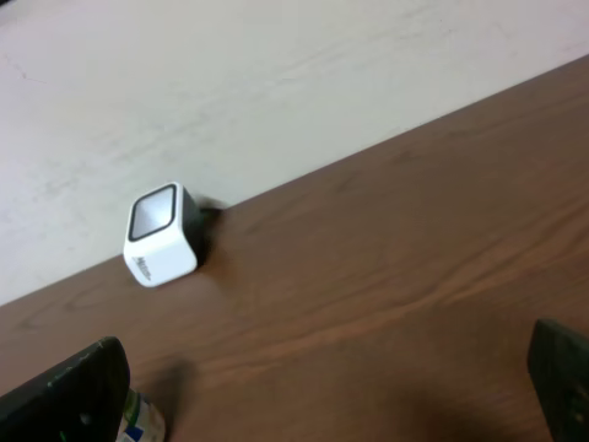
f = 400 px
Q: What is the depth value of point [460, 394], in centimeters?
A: About 23.9 centimeters
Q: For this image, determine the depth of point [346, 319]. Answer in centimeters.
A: About 33.4 centimeters
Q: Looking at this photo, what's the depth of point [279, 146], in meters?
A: About 0.593 meters
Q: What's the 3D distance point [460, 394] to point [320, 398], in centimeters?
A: About 9.7 centimeters
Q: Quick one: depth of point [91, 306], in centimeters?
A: About 57.6 centimeters
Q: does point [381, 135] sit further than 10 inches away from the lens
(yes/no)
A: Yes
